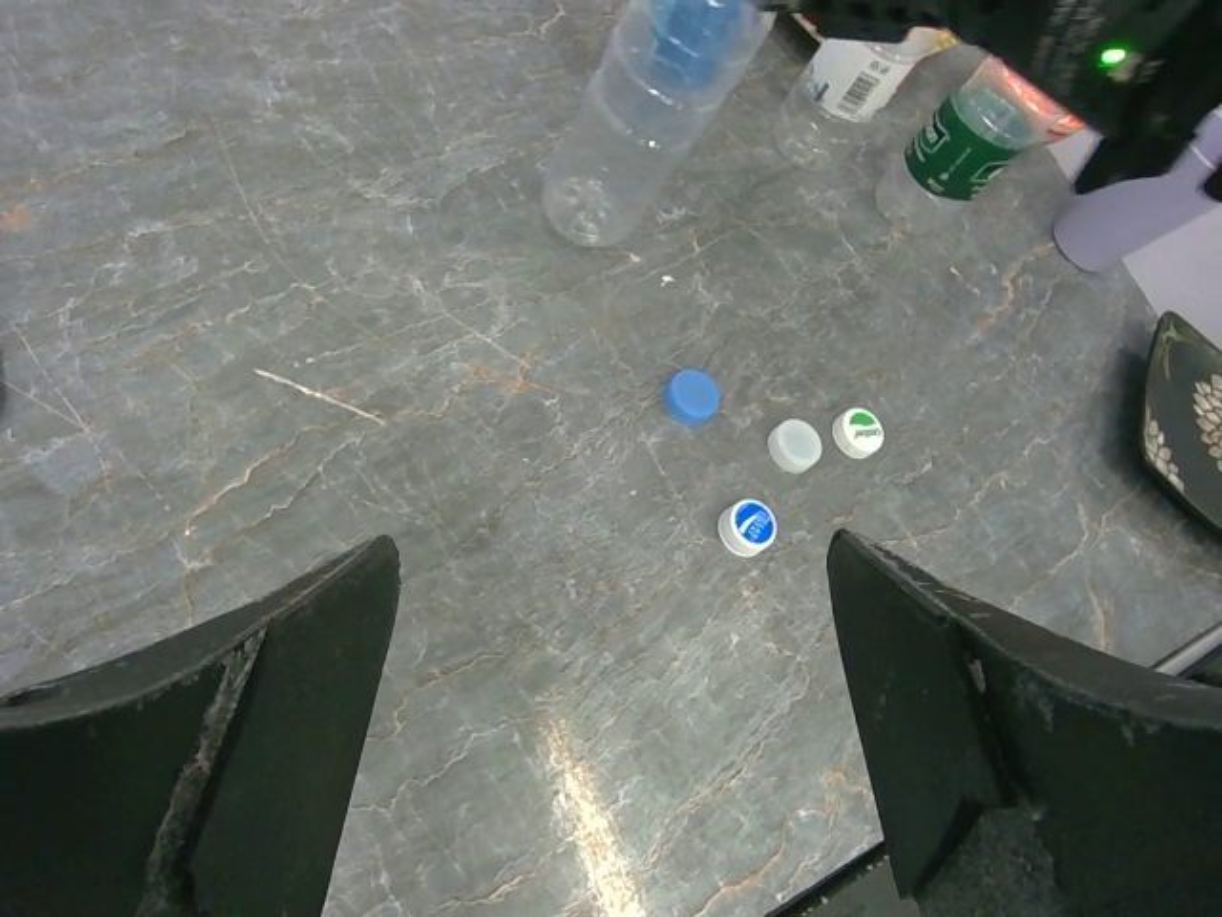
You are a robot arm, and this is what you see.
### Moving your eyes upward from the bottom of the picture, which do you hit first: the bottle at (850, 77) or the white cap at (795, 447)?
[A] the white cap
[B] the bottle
A

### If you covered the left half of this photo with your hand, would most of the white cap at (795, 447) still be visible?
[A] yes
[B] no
A

